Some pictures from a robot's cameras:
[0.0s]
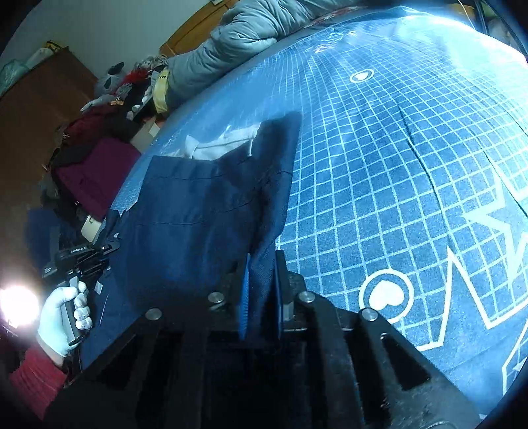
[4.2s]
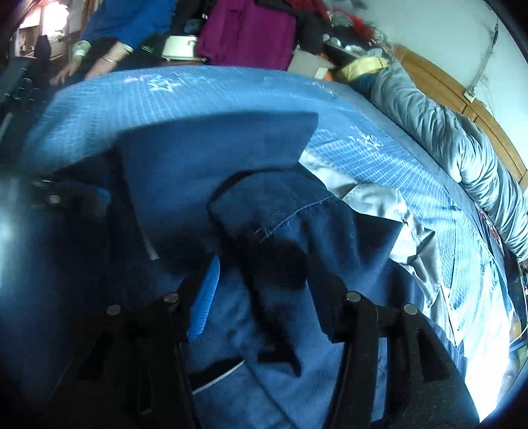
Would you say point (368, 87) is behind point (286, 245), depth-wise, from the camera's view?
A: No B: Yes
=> B: Yes
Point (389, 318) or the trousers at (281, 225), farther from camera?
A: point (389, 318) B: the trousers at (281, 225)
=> B: the trousers at (281, 225)
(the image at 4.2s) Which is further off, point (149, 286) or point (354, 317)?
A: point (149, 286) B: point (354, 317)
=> A: point (149, 286)
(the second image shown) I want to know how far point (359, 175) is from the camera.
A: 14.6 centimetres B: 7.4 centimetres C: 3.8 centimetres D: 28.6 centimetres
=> D: 28.6 centimetres
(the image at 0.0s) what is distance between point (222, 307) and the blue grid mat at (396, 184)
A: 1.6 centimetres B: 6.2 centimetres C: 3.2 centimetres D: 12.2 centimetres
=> D: 12.2 centimetres
